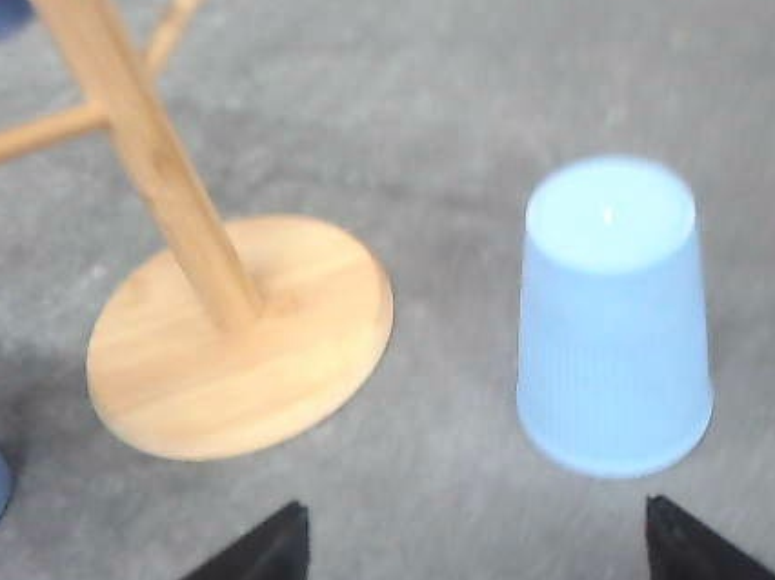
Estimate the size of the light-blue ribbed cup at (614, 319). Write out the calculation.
Real span ≈ 12.6 cm
Opposite edges: (614, 157), (614, 477)
Span in the image = 477 − 157 = 320 px
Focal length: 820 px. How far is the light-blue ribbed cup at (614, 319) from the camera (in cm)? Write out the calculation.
Depth = focal length × real span ÷ span in the image = 820 × 12.6 ÷ 320 = 32.3 cm
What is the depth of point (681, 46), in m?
0.523
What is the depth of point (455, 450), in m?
0.350
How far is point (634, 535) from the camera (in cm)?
31.5
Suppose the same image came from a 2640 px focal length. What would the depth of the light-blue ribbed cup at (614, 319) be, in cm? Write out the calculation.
Depth = focal length × real span ÷ span in the image = 2640 × 12.6 ÷ 320 = 104.0 cm
